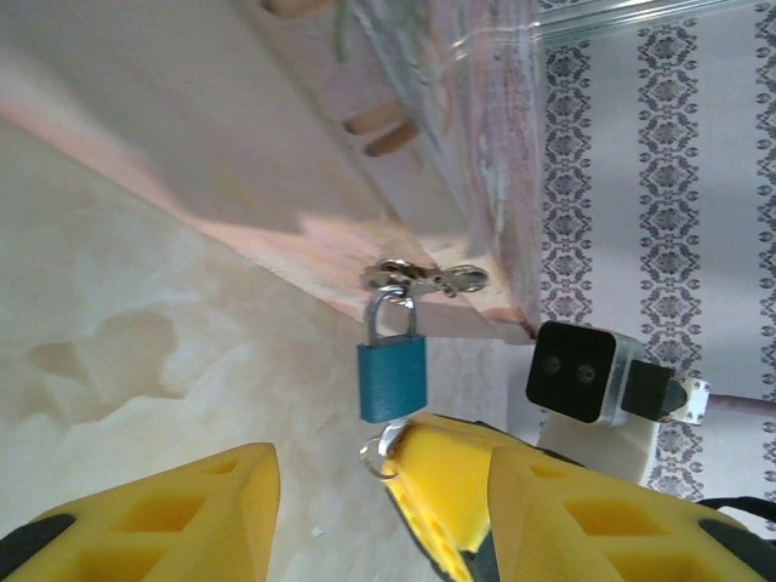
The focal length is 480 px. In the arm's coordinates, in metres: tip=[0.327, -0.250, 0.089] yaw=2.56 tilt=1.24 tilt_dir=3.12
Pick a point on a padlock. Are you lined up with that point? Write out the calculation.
Padlock: at (392, 378)
Spot straight below the gripper: (115, 434)
Offset right in the picture ~ 0.052 m
Offset up in the picture ~ 0.012 m
Picture right, in the arm's axes = (cos(yaw), sin(yaw)) = (cos(2.56), sin(2.56)) = (-0.836, 0.549)
Picture up, in the arm's axes = (-sin(yaw), cos(yaw)) = (-0.549, -0.836)
Move = offset right * picture right + offset up * picture up = 0.052 * (-0.836, 0.549) + 0.012 * (-0.549, -0.836) = (-0.050, 0.019) m
Target = tip + move = (0.327, -0.250) + (-0.050, 0.019) = (0.277, -0.231) m
Length of the move = sqrt((-0.050)**2 + 0.019**2) = 0.053 m
Lined up (within 0.02 m)? 0.053 >= 0.02, so no
